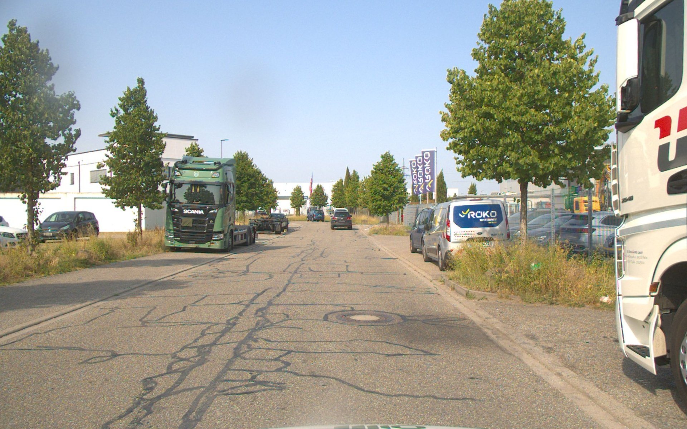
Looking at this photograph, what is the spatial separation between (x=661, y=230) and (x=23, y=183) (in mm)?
14193

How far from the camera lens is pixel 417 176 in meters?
47.4

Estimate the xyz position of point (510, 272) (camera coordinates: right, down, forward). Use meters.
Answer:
(2.82, 1.03, 10.11)

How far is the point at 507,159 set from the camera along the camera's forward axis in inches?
419

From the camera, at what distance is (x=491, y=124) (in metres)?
10.3

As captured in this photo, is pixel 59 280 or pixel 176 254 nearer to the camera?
pixel 59 280

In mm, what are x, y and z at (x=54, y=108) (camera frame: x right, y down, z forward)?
(-7274, -2419, 14266)

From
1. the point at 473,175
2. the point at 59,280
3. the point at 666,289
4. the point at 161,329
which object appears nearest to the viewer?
the point at 666,289

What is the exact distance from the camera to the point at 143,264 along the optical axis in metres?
17.6

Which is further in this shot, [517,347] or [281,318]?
[281,318]

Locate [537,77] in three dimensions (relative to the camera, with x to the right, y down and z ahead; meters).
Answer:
(3.49, -2.36, 10.71)

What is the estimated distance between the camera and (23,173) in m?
14.0

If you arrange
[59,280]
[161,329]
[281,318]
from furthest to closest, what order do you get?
[59,280] > [281,318] > [161,329]

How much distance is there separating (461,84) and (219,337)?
6442mm

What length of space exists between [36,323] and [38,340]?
114cm

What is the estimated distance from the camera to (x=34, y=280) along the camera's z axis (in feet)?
42.9

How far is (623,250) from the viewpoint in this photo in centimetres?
509

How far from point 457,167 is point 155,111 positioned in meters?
15.5

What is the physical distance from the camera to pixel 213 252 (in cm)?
2386

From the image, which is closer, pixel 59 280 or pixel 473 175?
pixel 473 175

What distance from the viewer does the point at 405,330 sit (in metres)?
7.62

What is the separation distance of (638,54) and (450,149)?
720 cm

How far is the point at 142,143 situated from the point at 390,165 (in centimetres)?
2326
